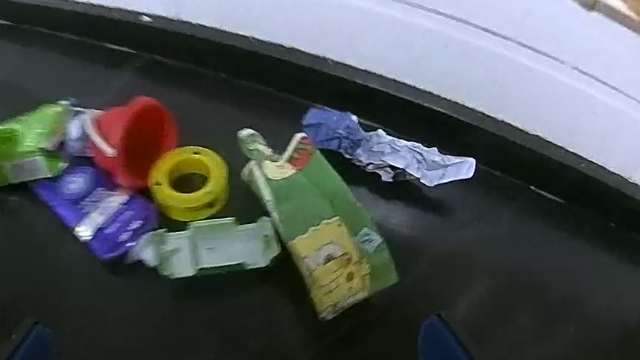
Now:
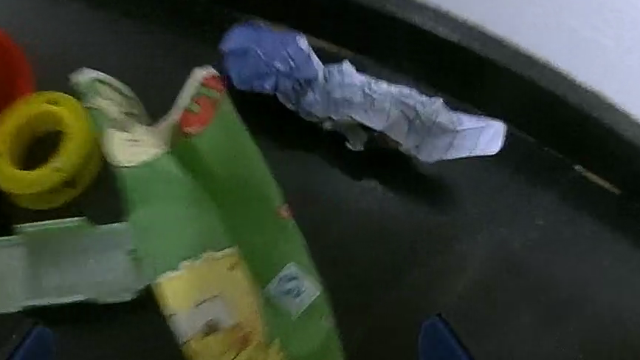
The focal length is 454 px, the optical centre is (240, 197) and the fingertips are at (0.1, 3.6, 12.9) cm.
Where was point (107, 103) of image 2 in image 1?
[261, 146]
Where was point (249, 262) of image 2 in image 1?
[346, 225]
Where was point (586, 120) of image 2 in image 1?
[532, 154]
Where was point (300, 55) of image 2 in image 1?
[353, 125]
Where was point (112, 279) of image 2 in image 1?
[253, 254]
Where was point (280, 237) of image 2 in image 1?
[359, 218]
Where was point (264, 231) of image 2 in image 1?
[350, 212]
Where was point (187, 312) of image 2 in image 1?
[313, 254]
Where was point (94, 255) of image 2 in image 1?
[240, 240]
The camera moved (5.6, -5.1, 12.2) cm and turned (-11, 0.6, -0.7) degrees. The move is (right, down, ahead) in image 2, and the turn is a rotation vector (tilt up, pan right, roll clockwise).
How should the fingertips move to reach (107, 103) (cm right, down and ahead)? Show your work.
Same point in image 1: (261, 146)
Lens distortion: small
Corrected for the turn = (261, 146) rotated by (11, -0.6, 0.7) degrees = (258, 55)
Shift in x = 258 - 107 = 151 px
Pixels from centre = 258 - 240 = 18 px
Depth = (focal length * move right - pixels from centre * move ahead) / shift = (454 * 5.6 - 18 * 12.2) / 151 = (2542.4 - 219.6) / 151 = 2322.8 / 151 = 15.4 cm
Right of the camera ≈ -4.7 cm
Down from the camera ≈ -3.3 cm
From the fingertips = (right, down, depth) - fingertips = (-4.7, -3.3, 15.4) - (0.1, 3.6, 12.9) = (-4.8, -6.9, 2.5) cm
Between the fingers? no
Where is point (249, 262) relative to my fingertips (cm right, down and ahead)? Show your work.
Same point in image 1: (346, 225)
Lens distortion: small
Corrected for the turn = (346, 225) rotated by (11, -0.6, 0.7) degrees = (342, 139)
Shift in y = 139 - 262 = -123 px
Pixels from centre = 139 - 197 = -58 px
Depth = (focal length * move down - pixels from centre * move ahead) / shift = (454 * (-5.1) - (-58) * 12.2) / (-123) = (-2315.4 - (-707.6)) / (-123) = -1607.8 / (-123) = 13.1 cm
Right of the camera = (x - centre x) * depth / focal length = (249 - 240) * 13.1 / 454 = 0.3 cm
Down from the camera = (y - centre y) * depth / focal length = (262 - 197) * 13.1 / 454 = 1.9 cm
From the fingertips = (right, down, depth) - fingertips = (0.3, 1.9, 13.1) - (0.1, 3.6, 12.9) = (0.2, -1.7, 0.2) cm
Between the fingers? maybe
